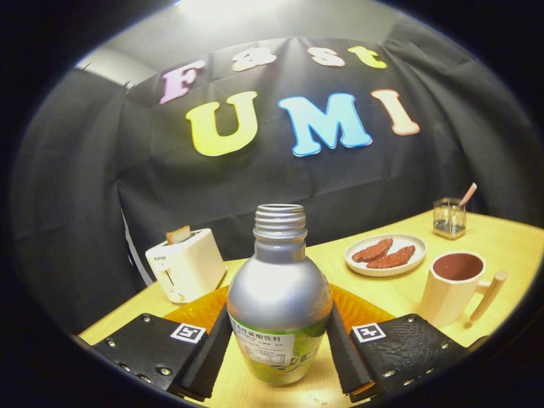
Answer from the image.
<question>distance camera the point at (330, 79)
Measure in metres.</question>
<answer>0.601m.</answer>
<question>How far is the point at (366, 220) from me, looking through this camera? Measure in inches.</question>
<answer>Maybe 24.9in.</answer>
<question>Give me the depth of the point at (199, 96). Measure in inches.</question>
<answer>I'd say 25.6in.</answer>
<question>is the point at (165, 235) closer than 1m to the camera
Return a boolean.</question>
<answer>true</answer>
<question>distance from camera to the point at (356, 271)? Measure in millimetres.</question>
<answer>I'd say 329mm.</answer>
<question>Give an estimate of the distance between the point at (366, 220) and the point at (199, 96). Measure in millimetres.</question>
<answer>I'd say 922mm.</answer>
